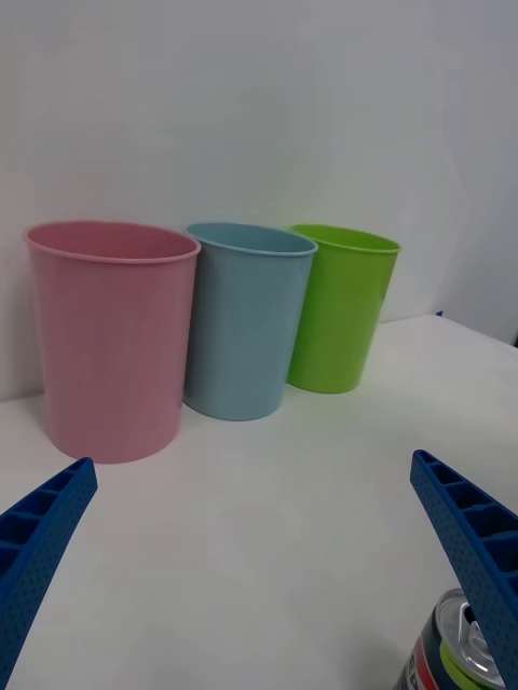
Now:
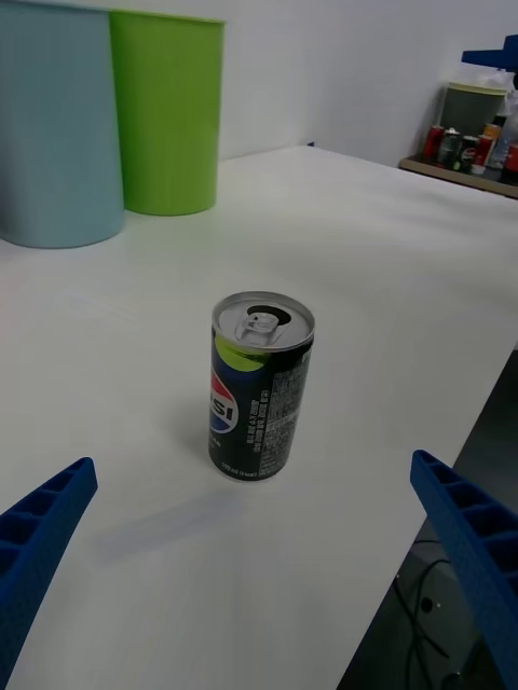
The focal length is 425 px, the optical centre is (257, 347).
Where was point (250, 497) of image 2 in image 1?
out of view
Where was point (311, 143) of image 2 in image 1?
[440, 313]
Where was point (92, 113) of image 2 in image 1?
[286, 322]
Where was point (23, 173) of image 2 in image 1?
[221, 362]
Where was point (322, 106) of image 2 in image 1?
[455, 280]
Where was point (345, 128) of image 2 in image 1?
[474, 298]
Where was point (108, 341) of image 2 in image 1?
[282, 545]
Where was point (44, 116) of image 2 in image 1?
[251, 326]
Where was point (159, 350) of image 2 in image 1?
[328, 566]
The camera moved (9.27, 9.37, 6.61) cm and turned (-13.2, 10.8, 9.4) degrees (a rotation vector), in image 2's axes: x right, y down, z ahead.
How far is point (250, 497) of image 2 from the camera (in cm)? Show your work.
Same point in image 1: out of view, so can't triangulate
Depth by eye ≈ 24.6 cm
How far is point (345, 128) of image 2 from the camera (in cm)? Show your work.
Same point in image 1: (474, 298)
Lens distortion: small
Without the rotation = (474, 298) rotated by (13.2, -10.8, -9.4) degrees = (372, 173)
Shift in y = 173 - 128 = 45 px
Pixels from centre = 173 - 347 = -174 px
Depth = (focal length · move down - pixels from centre · move ahead) / shift = (425 · 9.37 - (-174) · 6.61) / 45 = (3982.25 - (-1150.14)) / 45 = 5132.39 / 45 = 114.1 cm
